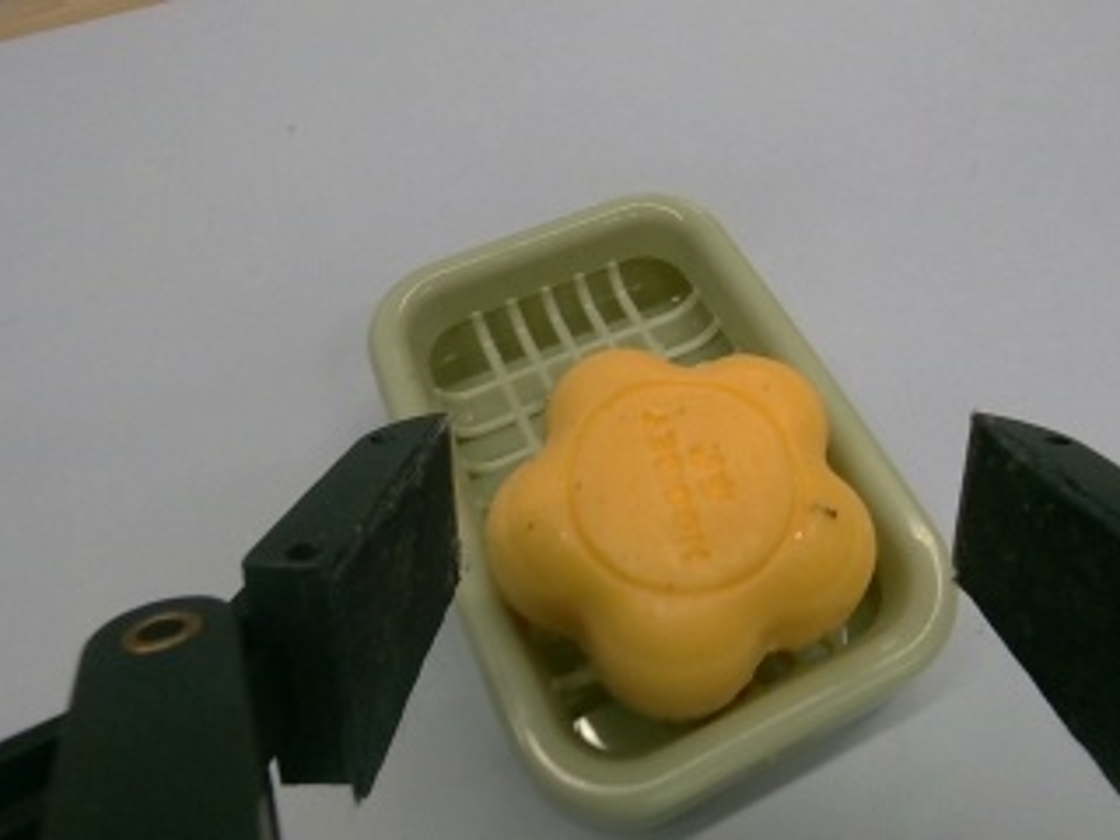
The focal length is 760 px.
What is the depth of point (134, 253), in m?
0.22
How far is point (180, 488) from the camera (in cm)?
18.0
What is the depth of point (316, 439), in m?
0.19
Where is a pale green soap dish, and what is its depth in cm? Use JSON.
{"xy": [463, 299], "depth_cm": 17.4}
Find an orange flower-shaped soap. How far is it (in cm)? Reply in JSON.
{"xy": [684, 526], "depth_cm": 11.9}
